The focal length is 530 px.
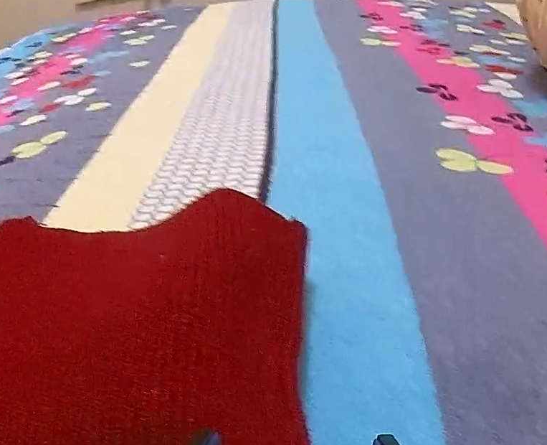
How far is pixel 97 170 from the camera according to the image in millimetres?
567

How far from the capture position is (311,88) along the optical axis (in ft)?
2.507

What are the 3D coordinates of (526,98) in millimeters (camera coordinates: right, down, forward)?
(379, -202, 745)

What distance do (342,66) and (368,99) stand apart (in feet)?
0.582

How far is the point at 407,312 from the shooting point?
33.8 cm

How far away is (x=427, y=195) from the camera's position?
478mm

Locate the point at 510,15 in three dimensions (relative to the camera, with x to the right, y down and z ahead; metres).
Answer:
(0.661, -0.621, 1.362)

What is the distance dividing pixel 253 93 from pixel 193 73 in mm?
174

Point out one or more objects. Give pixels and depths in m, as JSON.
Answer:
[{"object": "bed", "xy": [480, 268], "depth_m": 0.377}]

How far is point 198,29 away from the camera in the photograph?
3.990 feet

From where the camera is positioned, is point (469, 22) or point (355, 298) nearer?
point (355, 298)

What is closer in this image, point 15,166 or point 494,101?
point 15,166

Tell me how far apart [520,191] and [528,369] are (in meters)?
0.248

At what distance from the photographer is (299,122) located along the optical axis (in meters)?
0.641

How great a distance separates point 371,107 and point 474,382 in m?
0.475

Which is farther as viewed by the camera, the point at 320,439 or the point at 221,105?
the point at 221,105

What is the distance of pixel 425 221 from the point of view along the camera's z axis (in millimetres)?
435

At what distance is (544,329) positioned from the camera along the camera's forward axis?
316 millimetres
